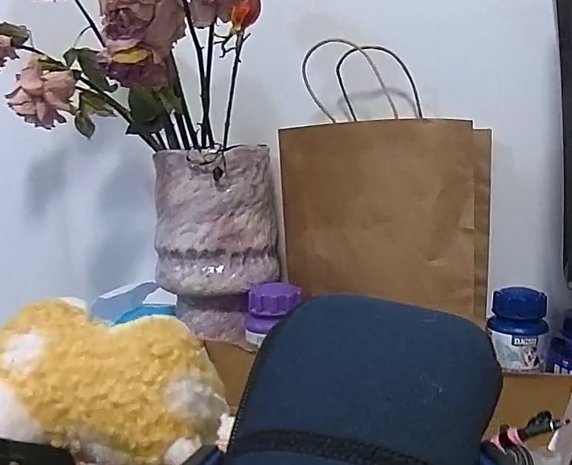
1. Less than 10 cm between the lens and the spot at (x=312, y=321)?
no
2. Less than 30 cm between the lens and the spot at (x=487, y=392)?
yes
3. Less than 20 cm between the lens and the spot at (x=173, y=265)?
no
